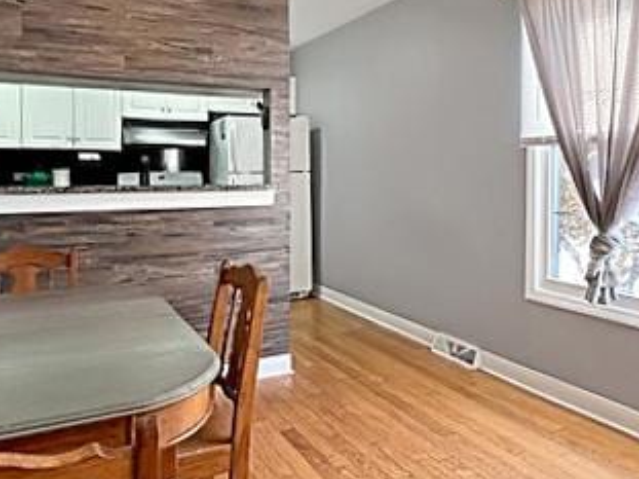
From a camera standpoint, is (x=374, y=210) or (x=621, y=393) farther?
(x=374, y=210)

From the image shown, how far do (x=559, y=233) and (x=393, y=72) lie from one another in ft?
6.22

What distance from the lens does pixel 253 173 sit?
365 cm

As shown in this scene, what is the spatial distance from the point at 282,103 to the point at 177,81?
0.63 metres

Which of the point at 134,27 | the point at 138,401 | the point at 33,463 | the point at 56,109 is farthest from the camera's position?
the point at 56,109

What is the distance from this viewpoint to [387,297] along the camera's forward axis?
4615 mm

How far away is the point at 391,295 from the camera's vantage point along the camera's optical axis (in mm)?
4559

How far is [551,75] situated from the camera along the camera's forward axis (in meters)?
2.82

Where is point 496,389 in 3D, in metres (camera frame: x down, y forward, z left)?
(0.81, 3.28, -0.97)

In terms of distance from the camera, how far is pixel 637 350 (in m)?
2.65

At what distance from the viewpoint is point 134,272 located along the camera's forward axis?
321 cm

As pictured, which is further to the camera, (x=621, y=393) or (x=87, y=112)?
(x=87, y=112)

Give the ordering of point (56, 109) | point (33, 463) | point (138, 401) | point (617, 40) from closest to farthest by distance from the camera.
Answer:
point (33, 463)
point (138, 401)
point (617, 40)
point (56, 109)

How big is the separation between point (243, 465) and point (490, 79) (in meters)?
2.65

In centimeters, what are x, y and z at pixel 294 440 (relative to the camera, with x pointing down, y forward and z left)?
(89, 269, 11)

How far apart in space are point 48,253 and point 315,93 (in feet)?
12.2

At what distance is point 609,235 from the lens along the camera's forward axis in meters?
2.60

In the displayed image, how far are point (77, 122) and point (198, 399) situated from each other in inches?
131

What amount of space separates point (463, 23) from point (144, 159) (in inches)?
96.3

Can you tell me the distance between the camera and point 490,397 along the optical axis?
3166 millimetres

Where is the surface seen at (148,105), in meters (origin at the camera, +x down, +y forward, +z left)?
(-0.98, 4.33, 1.23)

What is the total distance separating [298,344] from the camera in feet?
13.8
